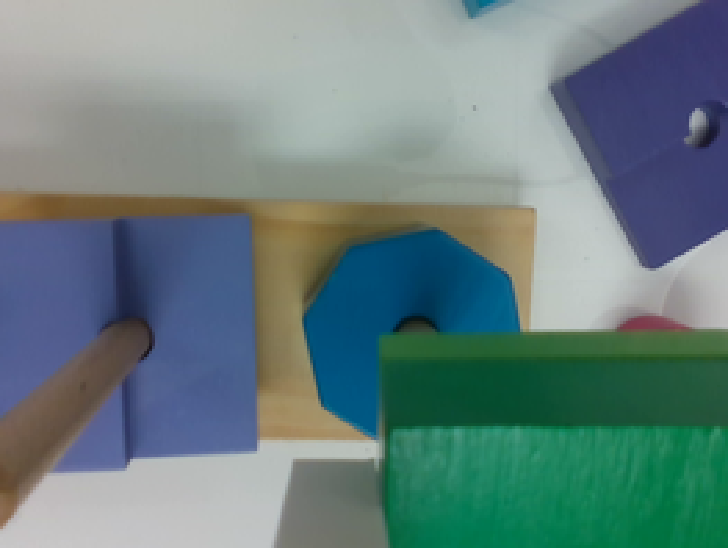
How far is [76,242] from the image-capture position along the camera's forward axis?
10.02 inches

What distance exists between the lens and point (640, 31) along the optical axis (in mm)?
322

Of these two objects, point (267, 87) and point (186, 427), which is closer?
point (186, 427)

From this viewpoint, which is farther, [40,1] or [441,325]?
[40,1]

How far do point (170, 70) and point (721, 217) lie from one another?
0.698ft

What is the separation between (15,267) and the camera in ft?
0.83

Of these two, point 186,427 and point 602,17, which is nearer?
point 186,427

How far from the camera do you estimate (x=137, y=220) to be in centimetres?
26.5

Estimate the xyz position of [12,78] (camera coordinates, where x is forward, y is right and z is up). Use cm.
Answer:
(30.5, -12.6, 7.0)

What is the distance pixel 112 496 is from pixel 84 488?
0.035ft

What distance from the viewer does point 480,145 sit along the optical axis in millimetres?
322

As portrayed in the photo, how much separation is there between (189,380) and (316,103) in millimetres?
114

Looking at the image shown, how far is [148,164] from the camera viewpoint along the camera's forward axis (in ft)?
1.02

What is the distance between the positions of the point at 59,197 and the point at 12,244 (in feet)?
0.15

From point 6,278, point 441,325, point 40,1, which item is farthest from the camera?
point 40,1

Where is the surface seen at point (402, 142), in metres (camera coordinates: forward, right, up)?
(0.319, 0.015, 0.050)

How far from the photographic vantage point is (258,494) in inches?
13.05

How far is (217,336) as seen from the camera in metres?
0.27

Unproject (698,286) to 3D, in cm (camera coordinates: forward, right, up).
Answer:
(33.6, 13.2, -0.5)

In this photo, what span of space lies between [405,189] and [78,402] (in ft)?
0.56

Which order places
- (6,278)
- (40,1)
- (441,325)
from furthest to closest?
(40,1)
(441,325)
(6,278)

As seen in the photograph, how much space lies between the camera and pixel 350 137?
1.042 ft

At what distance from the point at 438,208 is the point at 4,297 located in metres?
0.15
